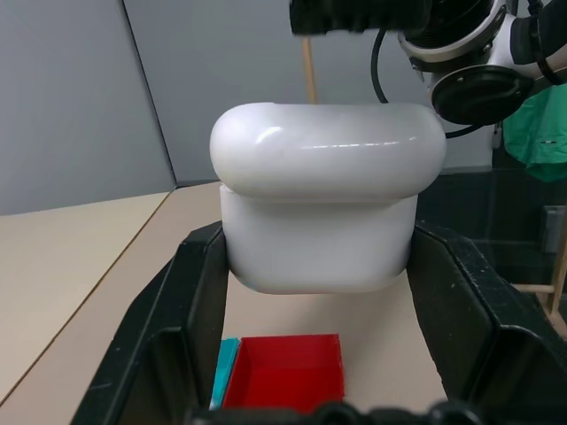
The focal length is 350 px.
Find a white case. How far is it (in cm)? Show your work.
Location: (326, 208)
Edges: (221, 198), (416, 198)
Apparent size = 416 - 221 = 195 px
Actual size ≈ 4.7 cm
Distance = focal length · actual size / apparent size = 350 · 4.7 / 195 = 8.4 cm
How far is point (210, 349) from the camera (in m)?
0.073
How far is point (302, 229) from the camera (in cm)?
8.5
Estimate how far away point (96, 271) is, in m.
0.455
